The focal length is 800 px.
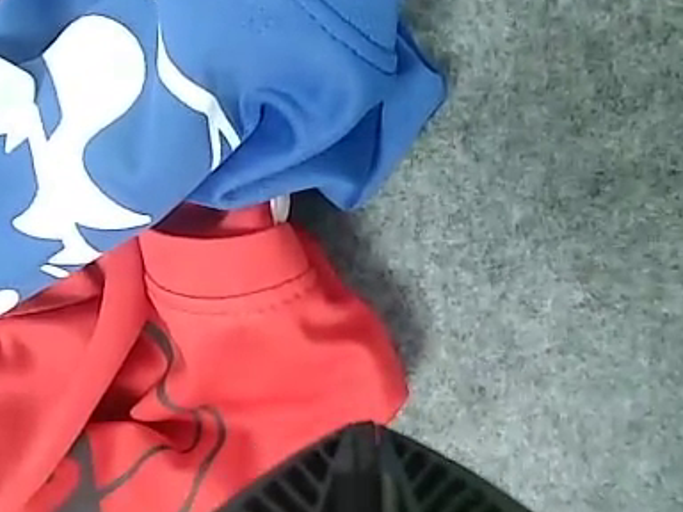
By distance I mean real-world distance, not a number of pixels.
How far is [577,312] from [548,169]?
42mm

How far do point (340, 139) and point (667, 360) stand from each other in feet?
0.367

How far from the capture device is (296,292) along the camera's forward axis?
0.202 metres

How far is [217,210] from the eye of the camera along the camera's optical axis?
0.207m

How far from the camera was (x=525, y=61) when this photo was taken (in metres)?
0.229

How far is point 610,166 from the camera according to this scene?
0.735 feet

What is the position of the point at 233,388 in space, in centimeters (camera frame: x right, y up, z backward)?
(-2.9, -3.6, -21.8)

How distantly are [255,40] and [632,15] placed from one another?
111mm

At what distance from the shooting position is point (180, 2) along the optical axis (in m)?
0.180

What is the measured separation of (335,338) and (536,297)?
0.063m

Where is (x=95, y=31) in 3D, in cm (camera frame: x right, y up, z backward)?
(-5.9, 5.4, -20.6)

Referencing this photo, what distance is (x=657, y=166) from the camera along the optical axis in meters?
0.222

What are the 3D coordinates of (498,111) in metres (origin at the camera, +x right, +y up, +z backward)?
(0.045, 0.042, -0.230)

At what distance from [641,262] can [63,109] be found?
156 millimetres

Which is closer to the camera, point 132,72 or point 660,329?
point 132,72

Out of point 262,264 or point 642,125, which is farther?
point 642,125

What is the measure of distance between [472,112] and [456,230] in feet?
0.111

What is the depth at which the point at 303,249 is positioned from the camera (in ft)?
0.699

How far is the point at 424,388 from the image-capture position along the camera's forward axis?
0.772 feet

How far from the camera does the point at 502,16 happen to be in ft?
0.754

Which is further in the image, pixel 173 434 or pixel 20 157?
pixel 173 434
